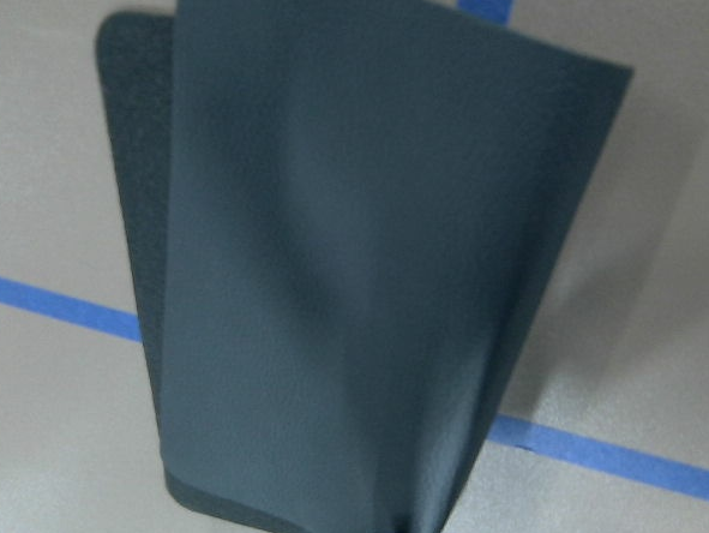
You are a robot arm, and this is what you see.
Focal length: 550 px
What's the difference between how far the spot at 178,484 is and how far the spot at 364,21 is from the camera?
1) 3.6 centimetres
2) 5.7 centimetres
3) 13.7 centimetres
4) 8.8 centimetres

4

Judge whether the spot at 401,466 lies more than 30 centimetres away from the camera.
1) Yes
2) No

2

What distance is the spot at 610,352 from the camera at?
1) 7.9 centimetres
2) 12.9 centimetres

2

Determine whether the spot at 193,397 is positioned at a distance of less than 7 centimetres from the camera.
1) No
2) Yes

1

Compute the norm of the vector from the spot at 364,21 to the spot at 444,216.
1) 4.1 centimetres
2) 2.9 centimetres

1

